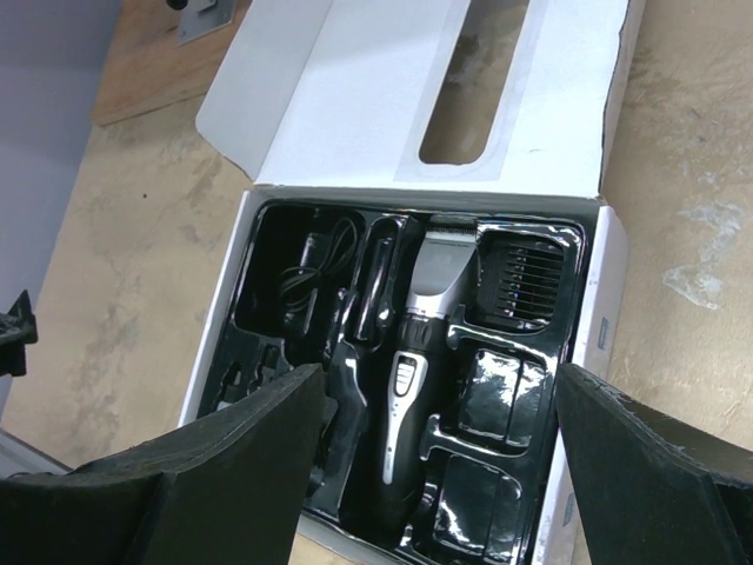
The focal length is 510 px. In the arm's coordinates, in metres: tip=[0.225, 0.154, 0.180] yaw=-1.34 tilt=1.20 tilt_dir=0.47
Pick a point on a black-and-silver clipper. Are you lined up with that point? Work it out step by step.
Black-and-silver clipper: pixel (446, 270)
Going straight down, the gripper lands at: (591, 417)
Error right in the image ~ -0.065 m
Error up in the image ~ 0.084 m
Image right, in the arm's axes = (cos(yaw), sin(yaw)) = (cos(-1.34), sin(-1.34)) = (0.229, -0.973)
Image up, in the arm's axes = (-sin(yaw), cos(yaw)) = (0.973, 0.229)
Move = error right * image right + error up * image up = -0.065 * (0.229, -0.973) + 0.084 * (0.973, 0.229) = (0.067, 0.082) m
New position = tip + move = (0.225, 0.154) + (0.067, 0.082) = (0.292, 0.236) m
Distance to move = sqrt(0.067**2 + 0.082**2) = 0.106 m
Lined up (within 0.02 m)? 0.106 >= 0.02, so no
